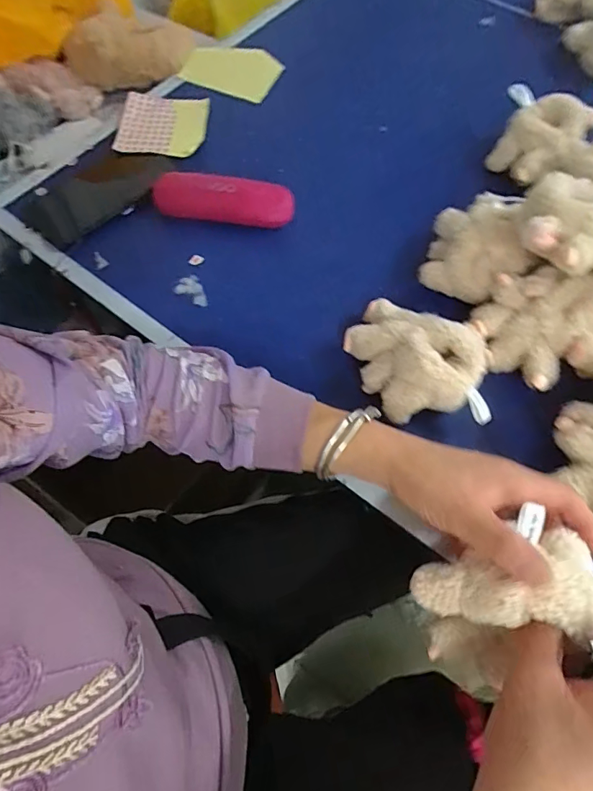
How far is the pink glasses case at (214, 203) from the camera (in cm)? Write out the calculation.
Edge pixels: (152, 191), (294, 208)
Physical span ~ 15.8 cm
Span in pixels = sqrt((294 - 152)**2 + (208 - 191)**2) = 143 px
Focal length ~ 450 px
Depth = focal length * physical span / span in pixels = 450 * 15.8 / 143 = 49.7 cm
